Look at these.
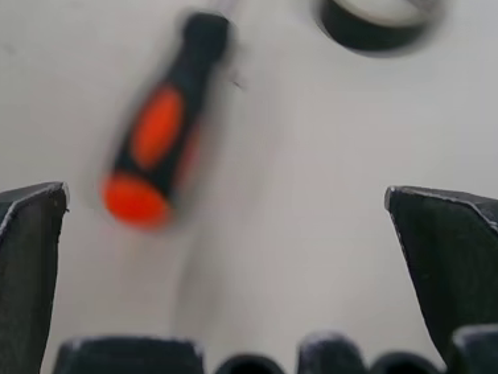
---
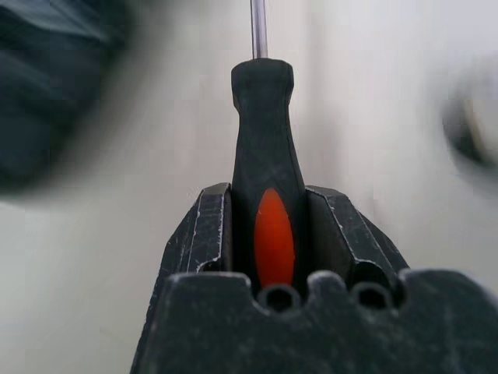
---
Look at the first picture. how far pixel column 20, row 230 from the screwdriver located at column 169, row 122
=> A string stretched from pixel column 20, row 230 to the screwdriver located at column 169, row 122 would measure 11.4 centimetres.
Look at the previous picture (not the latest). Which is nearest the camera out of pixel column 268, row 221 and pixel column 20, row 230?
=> Comparing how far pixel column 268, row 221 and pixel column 20, row 230 are from the camera, the nearer is pixel column 20, row 230.
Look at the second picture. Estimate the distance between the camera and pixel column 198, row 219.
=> Pixel column 198, row 219 is at a depth of 7.2 centimetres.
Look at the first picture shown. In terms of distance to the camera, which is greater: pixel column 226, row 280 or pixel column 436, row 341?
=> Measured from the camera, the farther of pixel column 226, row 280 and pixel column 436, row 341 is pixel column 226, row 280.
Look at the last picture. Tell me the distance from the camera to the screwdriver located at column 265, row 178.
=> From where the picture was taken, the screwdriver located at column 265, row 178 is about 8.6 centimetres away.
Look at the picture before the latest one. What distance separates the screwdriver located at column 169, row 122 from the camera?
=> The screwdriver located at column 169, row 122 has a depth from the camera of 18.2 centimetres.
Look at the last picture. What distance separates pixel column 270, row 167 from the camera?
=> The camera sees pixel column 270, row 167 at a depth of 8.8 centimetres.
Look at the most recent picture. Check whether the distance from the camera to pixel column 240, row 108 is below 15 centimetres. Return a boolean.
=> True
